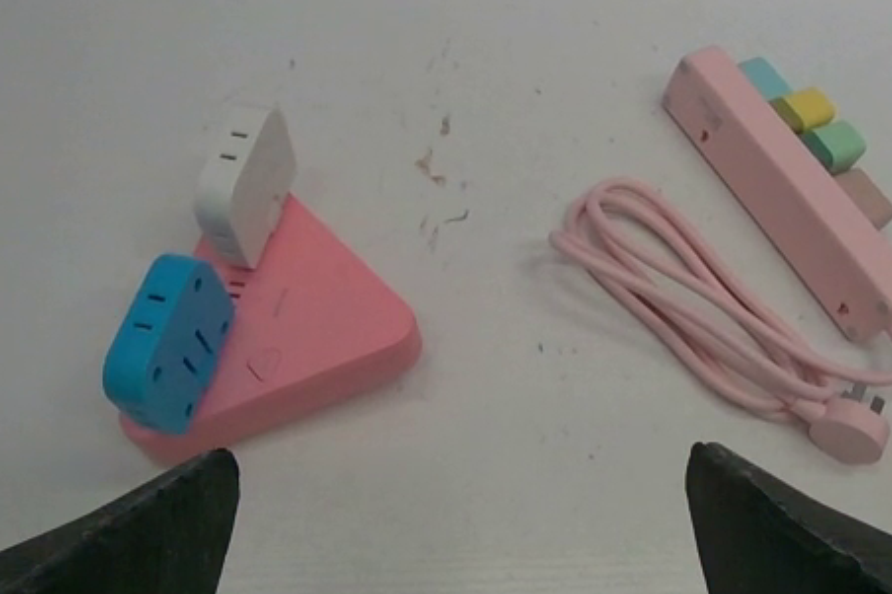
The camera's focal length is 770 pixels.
To make the pink triangular socket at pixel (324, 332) bump the blue plug at pixel (170, 338) by a sideways shove, should the shove go leftward or rightward, as the camera sees it?
A: leftward
B: rightward
A
After a horizontal mirror of the image, is the pink triangular socket found to the left or right of the blue plug at pixel (170, 338)?
A: left
B: right
A
